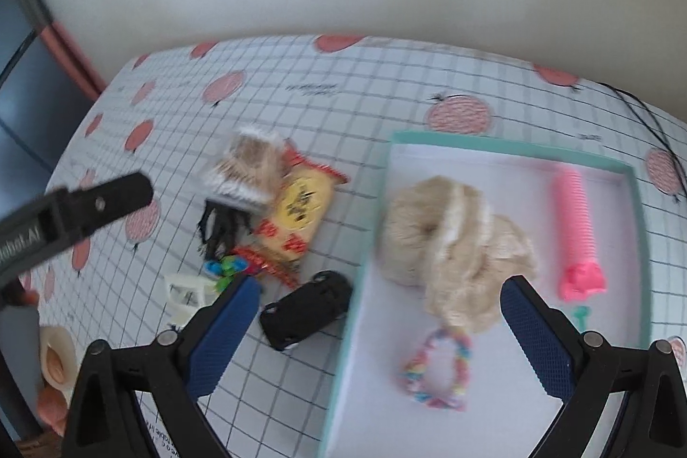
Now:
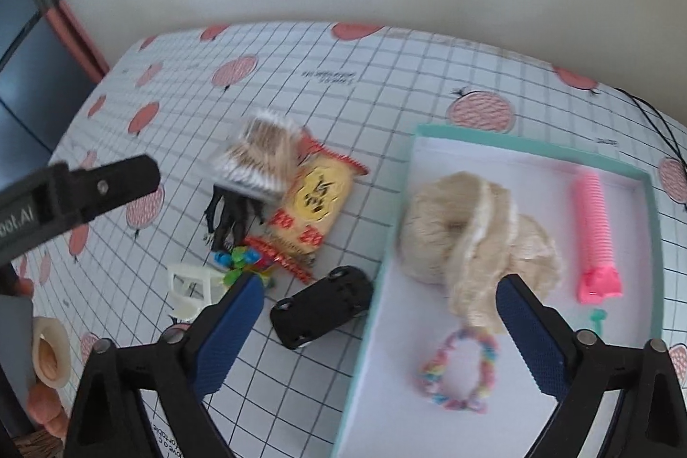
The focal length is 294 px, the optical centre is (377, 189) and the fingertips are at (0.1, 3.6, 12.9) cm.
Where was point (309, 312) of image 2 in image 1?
[295, 315]
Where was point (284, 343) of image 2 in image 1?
[273, 345]
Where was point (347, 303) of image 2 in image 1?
[330, 306]
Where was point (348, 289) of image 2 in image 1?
[330, 292]
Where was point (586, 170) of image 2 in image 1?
[566, 167]
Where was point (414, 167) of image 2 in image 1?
[392, 173]
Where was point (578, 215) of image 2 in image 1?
[559, 213]
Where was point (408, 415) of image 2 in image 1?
[392, 414]
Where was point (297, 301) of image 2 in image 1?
[284, 305]
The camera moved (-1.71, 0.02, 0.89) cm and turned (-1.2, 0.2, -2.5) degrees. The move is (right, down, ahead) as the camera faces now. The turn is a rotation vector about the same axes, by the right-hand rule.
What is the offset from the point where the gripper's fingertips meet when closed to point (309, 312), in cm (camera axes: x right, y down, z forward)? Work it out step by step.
In image 1: (295, 315)
Lens distortion: too large to triangulate
Estimated depth ≈ 17.6 cm
Right of the camera ≈ -4.4 cm
Down from the camera ≈ 8.0 cm
Offset = (right, down, depth) - fingertips = (-4.4, 8.0, 17.6) - (0.1, 3.6, 12.9) = (-4.5, 4.4, 4.7) cm
If I closed now, would that point be between the fingertips? no
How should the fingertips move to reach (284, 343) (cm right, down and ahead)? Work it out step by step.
In image 1: (273, 345)
Lens distortion: too large to triangulate
Estimated depth ≈ 16.8 cm
Right of the camera ≈ -6.2 cm
Down from the camera ≈ 10.2 cm
Offset = (right, down, depth) - fingertips = (-6.2, 10.2, 16.8) - (0.1, 3.6, 12.9) = (-6.3, 6.6, 3.9) cm
If I closed now, would that point be between the fingertips? no
